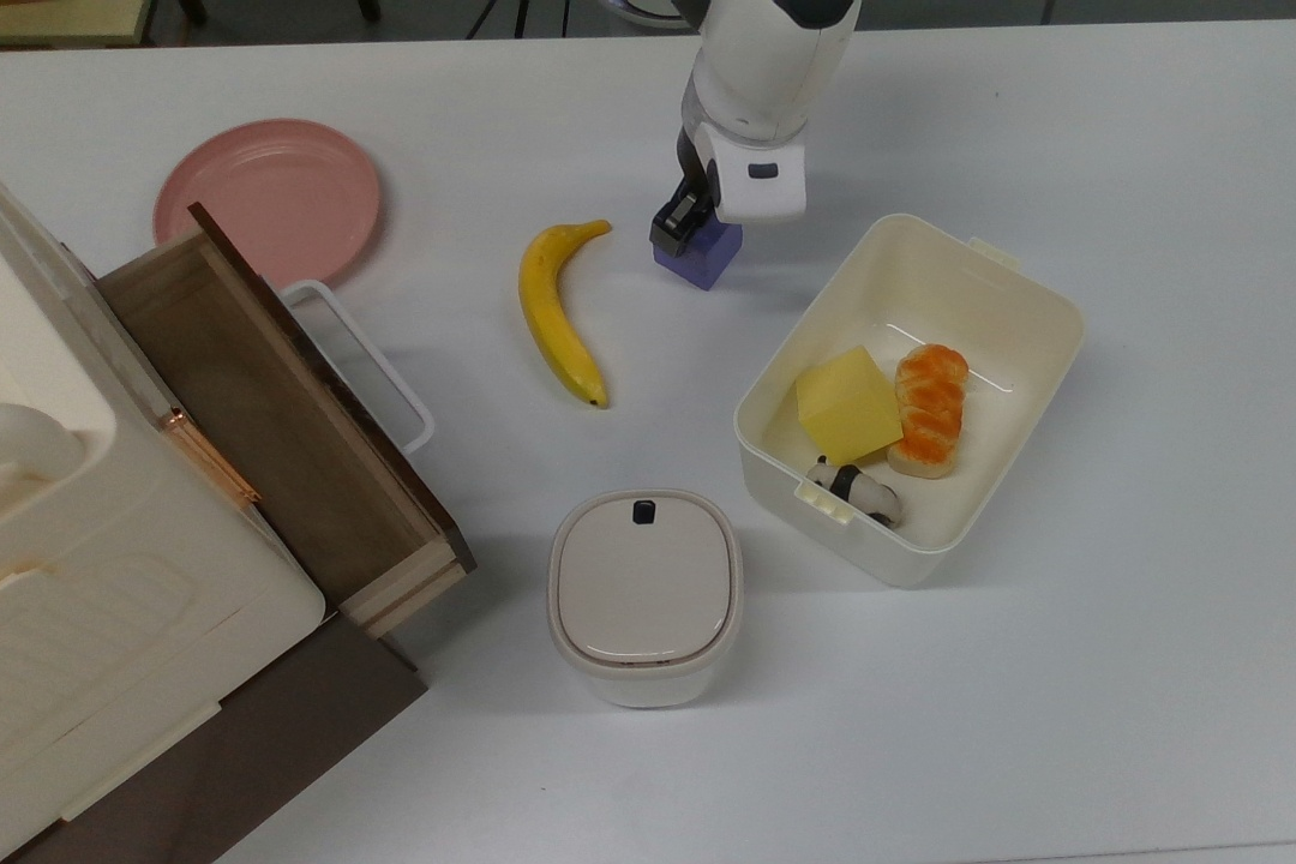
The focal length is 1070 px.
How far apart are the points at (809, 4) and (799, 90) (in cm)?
6.7
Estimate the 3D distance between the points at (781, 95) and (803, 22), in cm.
6.3
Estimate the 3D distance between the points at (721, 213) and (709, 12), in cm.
13.2
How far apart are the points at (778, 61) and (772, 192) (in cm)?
11.3
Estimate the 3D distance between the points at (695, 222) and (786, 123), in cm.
17.4
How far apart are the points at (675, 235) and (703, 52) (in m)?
0.162
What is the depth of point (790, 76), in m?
0.664
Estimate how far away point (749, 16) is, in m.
0.634
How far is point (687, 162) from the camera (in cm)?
81.3
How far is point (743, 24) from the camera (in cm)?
64.1
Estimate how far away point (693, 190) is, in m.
0.832
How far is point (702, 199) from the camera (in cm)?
83.9
